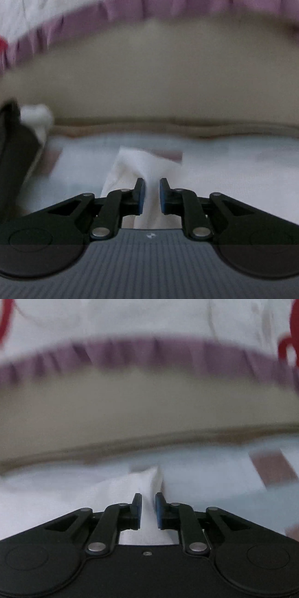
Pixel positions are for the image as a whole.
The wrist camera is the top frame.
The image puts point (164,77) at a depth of 10 inches.
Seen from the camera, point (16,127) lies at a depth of 8 inches.
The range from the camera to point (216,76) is 9 inches.
